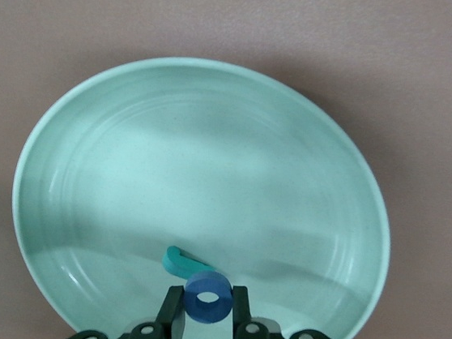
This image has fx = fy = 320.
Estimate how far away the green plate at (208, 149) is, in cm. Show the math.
True size ≈ 18.1 cm
Edge pixels: (13, 195), (383, 204)
Apparent size = √((383 - 13)² + (204 - 195)²) = 370 px
Distance = focal length · true size / apparent size = 320 · 18.1 / 370 = 15.7 cm
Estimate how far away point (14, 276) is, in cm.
21.9
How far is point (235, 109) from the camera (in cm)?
14.7
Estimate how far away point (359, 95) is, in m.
0.149
